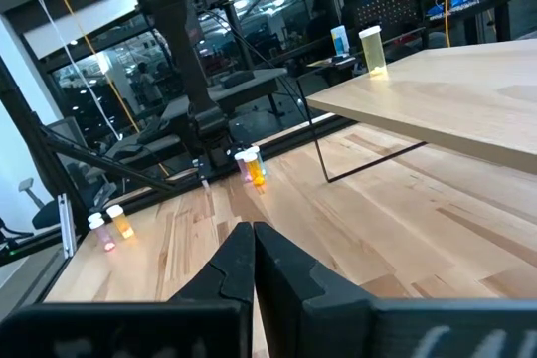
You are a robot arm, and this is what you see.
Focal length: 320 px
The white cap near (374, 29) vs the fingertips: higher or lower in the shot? Higher.
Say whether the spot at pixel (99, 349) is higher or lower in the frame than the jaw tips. Lower.
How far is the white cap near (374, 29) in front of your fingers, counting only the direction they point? 38.6 cm.
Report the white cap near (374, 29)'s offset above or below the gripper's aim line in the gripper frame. 9.3 cm up.
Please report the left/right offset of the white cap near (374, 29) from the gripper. 19.1 cm right.
